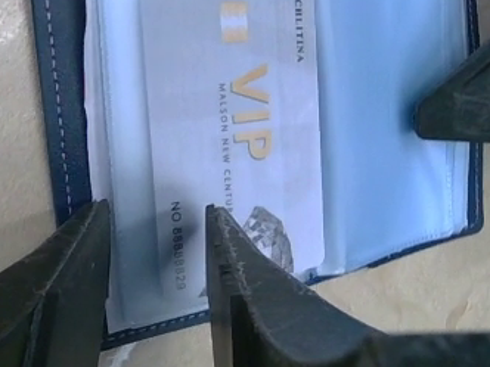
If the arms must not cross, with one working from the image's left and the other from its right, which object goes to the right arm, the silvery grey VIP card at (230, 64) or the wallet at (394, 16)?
the wallet
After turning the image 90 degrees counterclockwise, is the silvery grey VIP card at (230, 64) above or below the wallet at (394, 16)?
below
